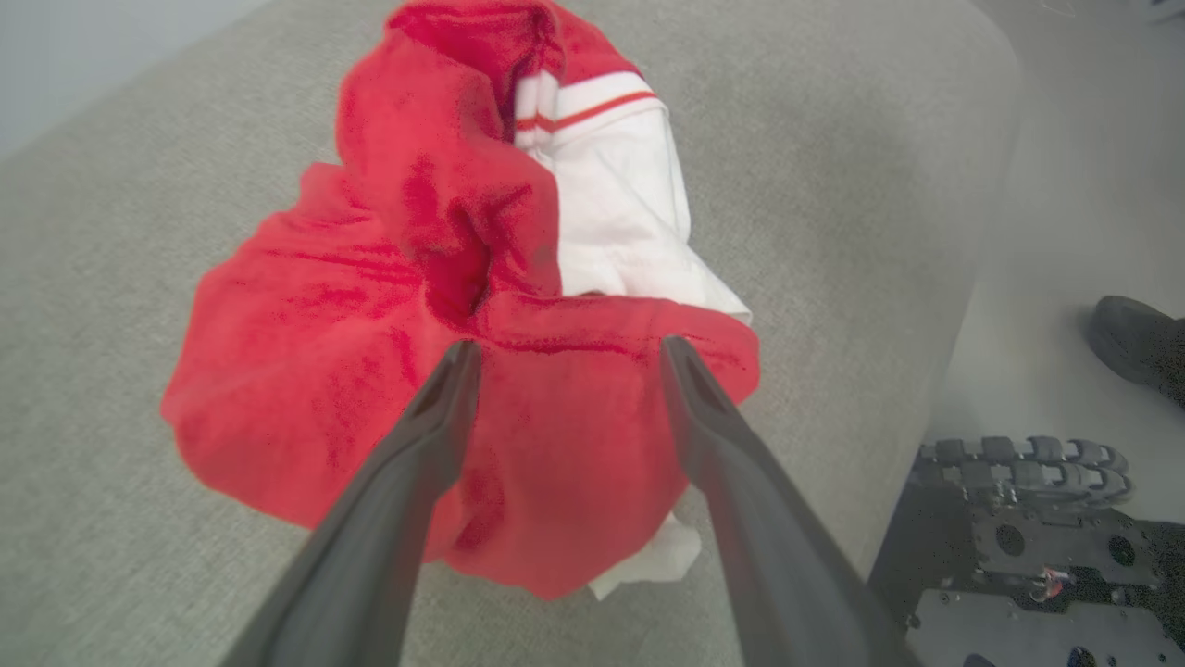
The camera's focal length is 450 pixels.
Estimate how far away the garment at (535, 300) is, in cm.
14.8
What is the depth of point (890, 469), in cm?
18.7
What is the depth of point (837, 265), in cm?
22.3
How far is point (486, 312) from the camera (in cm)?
11.7
